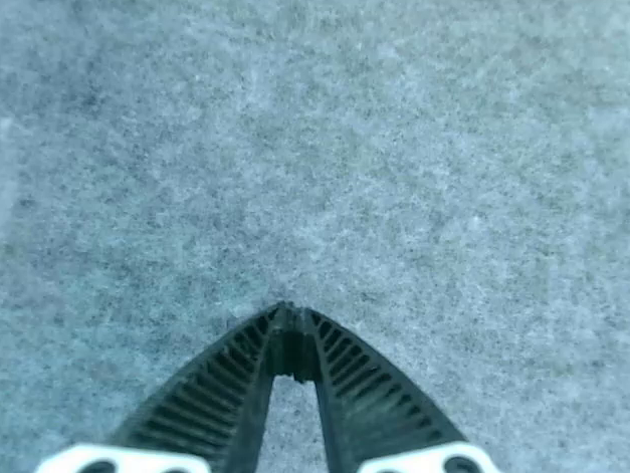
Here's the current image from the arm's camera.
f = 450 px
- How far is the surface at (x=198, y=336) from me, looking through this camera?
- About 6 in from the camera.
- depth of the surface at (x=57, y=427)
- I'd say 5 in.
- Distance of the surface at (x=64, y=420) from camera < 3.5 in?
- No
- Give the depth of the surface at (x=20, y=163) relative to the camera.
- About 6 in.
